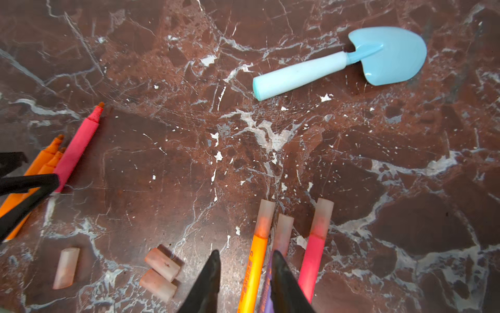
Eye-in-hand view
If this shot were displayed mirrored, like a selfie preview, is the light-blue toy shovel on the right or left of the capped orange pen at <254, 260>?
[a] left
[b] right

a

Is the capped orange pen at <254, 260>'s center x pixel coordinate greater than the single cap at <66, 268>'s?
[a] no
[b] yes

b

Pulling the light-blue toy shovel to centre it in the picture: is the trailing edge its left or right side?
[a] right
[b] left

a

Reading the image from its right edge, does the capped purple pen at <282, 230> come later than the single cap at <66, 268>?
[a] no
[b] yes

a

